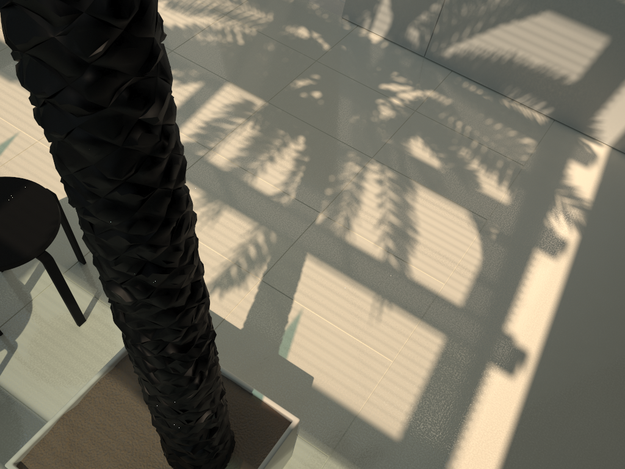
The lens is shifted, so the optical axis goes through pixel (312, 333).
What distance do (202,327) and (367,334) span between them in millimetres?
2362

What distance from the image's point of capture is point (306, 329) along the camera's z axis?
3.75 metres

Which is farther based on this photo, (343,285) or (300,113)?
(300,113)

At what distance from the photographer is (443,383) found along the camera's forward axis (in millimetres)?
3646

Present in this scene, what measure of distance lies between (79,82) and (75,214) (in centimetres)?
360

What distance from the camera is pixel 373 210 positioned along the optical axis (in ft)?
14.3

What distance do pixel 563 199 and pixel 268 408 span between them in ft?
11.3

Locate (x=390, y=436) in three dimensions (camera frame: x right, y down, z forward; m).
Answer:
(0.50, 0.66, 3.42)

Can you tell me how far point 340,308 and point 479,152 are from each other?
220 centimetres

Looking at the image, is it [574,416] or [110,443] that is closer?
[110,443]

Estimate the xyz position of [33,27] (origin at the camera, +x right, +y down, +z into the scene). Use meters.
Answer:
(-0.39, -0.42, 0.74)

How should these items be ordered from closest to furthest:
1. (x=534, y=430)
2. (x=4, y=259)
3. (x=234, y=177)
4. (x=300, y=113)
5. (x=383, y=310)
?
1. (x=4, y=259)
2. (x=534, y=430)
3. (x=383, y=310)
4. (x=234, y=177)
5. (x=300, y=113)

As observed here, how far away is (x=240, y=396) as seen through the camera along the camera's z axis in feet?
9.13

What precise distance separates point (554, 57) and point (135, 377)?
15.4ft

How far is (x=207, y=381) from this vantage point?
1.77m

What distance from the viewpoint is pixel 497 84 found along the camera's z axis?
17.3 ft

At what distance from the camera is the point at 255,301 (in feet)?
12.5

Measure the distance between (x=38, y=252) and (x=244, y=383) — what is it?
1.37 meters

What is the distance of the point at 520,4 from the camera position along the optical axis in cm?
479

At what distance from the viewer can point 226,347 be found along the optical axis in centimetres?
362

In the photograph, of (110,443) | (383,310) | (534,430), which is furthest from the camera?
(383,310)

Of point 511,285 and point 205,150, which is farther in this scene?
point 205,150

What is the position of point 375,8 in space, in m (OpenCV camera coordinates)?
(0.65, -3.33, 5.45)
